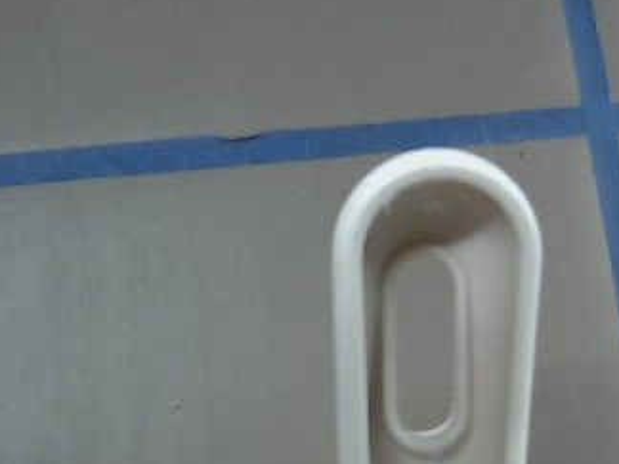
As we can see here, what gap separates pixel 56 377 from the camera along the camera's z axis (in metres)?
0.25

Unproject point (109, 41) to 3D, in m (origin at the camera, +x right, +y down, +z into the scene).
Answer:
(-0.059, -0.056, 0.277)

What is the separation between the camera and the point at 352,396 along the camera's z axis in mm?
137

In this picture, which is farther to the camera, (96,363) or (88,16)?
(88,16)

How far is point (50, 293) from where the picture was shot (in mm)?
256

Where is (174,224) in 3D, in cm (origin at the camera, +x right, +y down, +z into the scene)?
(-3.9, -0.2, 26.3)

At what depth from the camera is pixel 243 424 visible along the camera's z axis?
248 millimetres

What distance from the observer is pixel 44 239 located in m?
0.26

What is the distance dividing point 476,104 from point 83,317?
0.437ft

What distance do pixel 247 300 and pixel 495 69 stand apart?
0.346 feet

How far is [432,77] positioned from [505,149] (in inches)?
1.24

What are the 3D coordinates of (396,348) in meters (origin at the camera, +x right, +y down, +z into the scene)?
(0.025, 0.033, 0.254)

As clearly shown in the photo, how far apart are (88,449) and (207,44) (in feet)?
0.41

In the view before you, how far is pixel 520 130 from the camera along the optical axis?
27.5 centimetres

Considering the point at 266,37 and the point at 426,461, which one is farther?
the point at 266,37

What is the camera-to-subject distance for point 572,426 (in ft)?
0.82

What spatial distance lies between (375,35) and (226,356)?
0.11 meters

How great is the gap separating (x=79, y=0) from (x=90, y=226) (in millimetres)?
70

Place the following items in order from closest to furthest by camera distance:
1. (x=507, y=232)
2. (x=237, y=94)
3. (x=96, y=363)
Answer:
(x=507, y=232) < (x=96, y=363) < (x=237, y=94)

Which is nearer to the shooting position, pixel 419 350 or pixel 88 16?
pixel 419 350

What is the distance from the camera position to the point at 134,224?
0.26 meters

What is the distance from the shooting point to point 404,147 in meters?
0.27

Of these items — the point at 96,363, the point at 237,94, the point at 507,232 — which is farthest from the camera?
the point at 237,94
